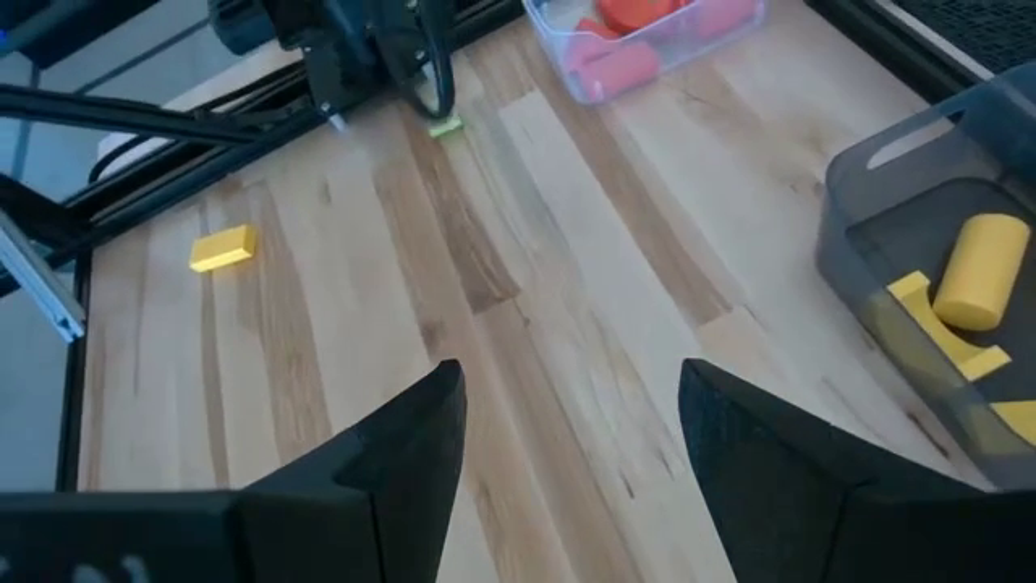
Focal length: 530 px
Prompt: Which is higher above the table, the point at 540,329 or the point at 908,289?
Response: the point at 908,289

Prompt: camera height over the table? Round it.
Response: 34 centimeters

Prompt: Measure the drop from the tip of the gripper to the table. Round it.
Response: 23 centimeters

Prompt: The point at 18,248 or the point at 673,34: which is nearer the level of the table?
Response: the point at 673,34

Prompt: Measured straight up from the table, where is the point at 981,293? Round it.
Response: 3 centimeters

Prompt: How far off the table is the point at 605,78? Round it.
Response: 2 centimeters

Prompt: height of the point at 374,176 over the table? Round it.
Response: 0 centimeters

